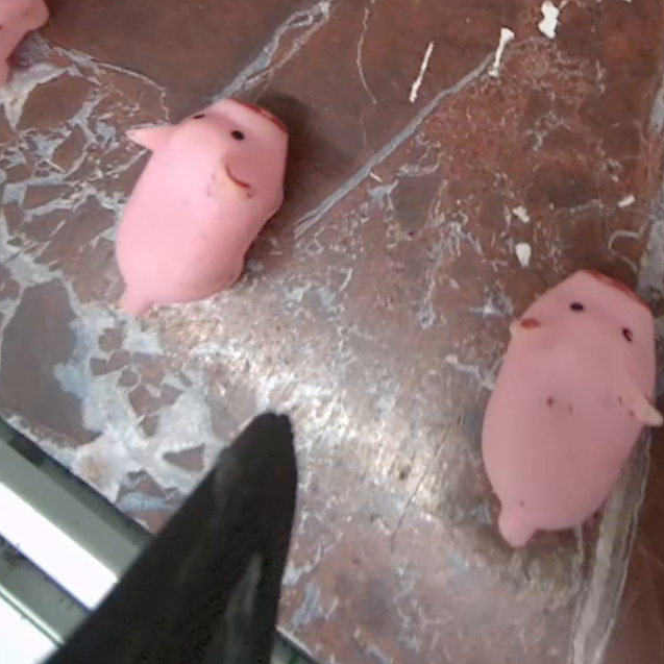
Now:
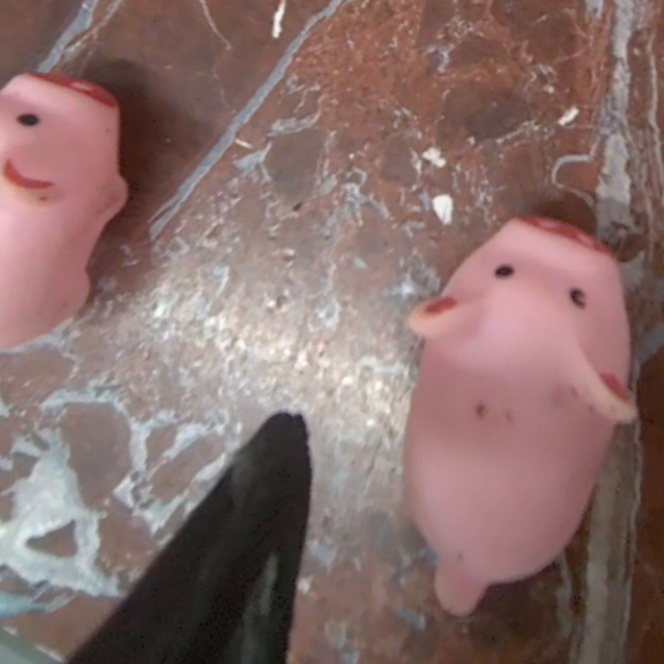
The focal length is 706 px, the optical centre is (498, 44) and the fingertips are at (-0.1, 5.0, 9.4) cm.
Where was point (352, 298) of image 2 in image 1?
[445, 309]
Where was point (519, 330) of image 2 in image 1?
[584, 349]
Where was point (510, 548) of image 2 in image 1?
[559, 504]
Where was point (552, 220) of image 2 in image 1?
[608, 276]
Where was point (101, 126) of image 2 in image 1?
[280, 147]
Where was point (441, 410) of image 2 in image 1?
[520, 397]
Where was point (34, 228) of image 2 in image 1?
[232, 216]
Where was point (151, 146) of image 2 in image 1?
[305, 166]
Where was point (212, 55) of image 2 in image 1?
[360, 106]
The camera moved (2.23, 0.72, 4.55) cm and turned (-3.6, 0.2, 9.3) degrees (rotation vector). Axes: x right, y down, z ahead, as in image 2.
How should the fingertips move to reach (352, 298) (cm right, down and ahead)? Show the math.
Match in image 1: (445, 309)
Lens distortion: small
Corrected for the turn = (445, 309) rotated by (3.6, -0.2, -9.3) degrees = (483, 265)
Disparity in x = 483 - 352 = 131 px
Pixels from centre = 483 - 498 = -15 px
Depth = (focal length * move right - pixels from centre * move ahead) / disparity = (706 * 2.23 - (-15) * 4.55) / 131 = (1574.38 - (-68.25)) / 131 = 1642.63 / 131 = 12.5 cm
Right of the camera ~ -2.6 cm
Down from the camera ~ 4.2 cm
From the fingertips = (right, down, depth) - fingertips = (-2.6, 4.2, 12.5) - (-0.1, 5.0, 9.4) = (-2.5, -0.8, 3.1) cm
Between the fingers? no
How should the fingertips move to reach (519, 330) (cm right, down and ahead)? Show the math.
Match in image 1: (584, 349)
Lens distortion: small
Corrected for the turn = (584, 349) rotated by (3.6, -0.2, -9.3) degrees = (623, 281)
Disparity in x = 623 - 519 = 104 px
Pixels from centre = 623 - 498 = 125 px
Depth = (focal length * move right - pixels from centre * move ahead) / disparity = (706 * 2.23 - 125 * 4.55) / 104 = (1574.38 - 568.75) / 104 = 1005.63 / 104 = 9.7 cm
Right of the camera ~ 0.3 cm
Down from the camera ~ 3.6 cm
From the fingertips = (right, down, depth) - fingertips = (0.3, 3.6, 9.7) - (-0.1, 5.0, 9.4) = (0.4, -1.4, 0.3) cm
Between the fingers? maybe
